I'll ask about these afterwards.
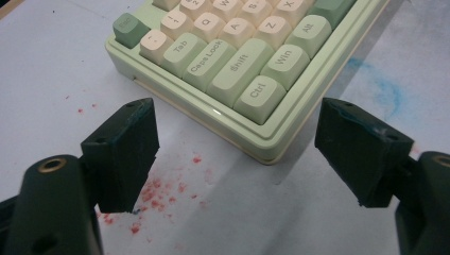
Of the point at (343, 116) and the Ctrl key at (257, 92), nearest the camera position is the point at (343, 116).
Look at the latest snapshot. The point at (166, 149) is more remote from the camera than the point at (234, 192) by 2.2 cm.
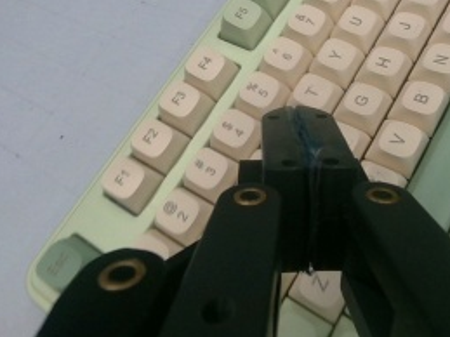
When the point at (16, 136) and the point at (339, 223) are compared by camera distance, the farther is the point at (16, 136).
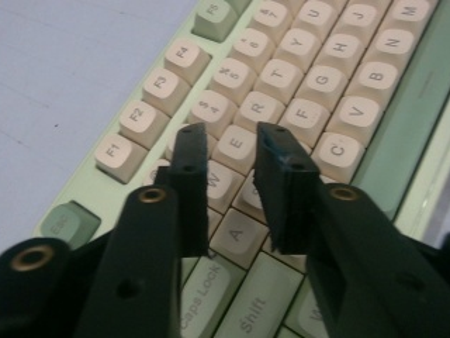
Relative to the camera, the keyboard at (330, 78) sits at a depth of 13.1 cm.
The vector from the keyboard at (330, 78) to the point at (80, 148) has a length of 14.7 cm.
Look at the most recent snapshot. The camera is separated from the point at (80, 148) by 18.6 cm.
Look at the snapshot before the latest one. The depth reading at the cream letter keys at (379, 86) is 13.8 cm.
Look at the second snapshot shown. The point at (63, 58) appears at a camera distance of 25.1 cm.
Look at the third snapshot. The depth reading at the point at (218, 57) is 15.1 cm.
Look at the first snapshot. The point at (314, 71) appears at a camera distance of 11.8 cm.
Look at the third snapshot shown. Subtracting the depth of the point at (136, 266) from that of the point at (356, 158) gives 6.1 cm.
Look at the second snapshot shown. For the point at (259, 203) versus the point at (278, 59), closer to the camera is the point at (259, 203).
